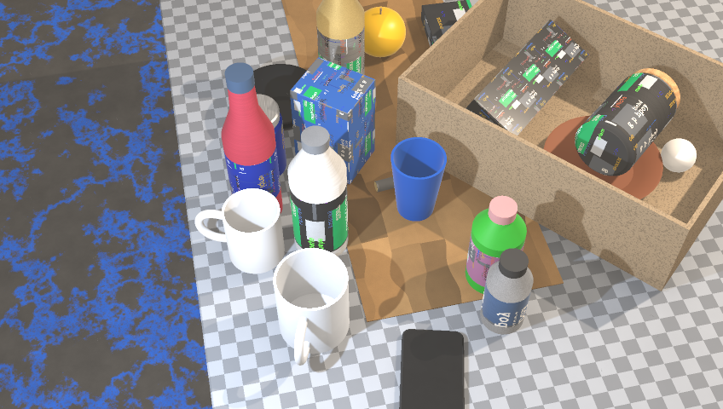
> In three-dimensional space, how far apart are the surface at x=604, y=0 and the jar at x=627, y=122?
373 millimetres
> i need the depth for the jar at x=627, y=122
1103 millimetres
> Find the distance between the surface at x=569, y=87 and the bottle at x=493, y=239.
369 millimetres
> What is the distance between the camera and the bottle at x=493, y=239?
1012 millimetres
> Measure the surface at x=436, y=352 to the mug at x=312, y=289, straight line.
160 millimetres
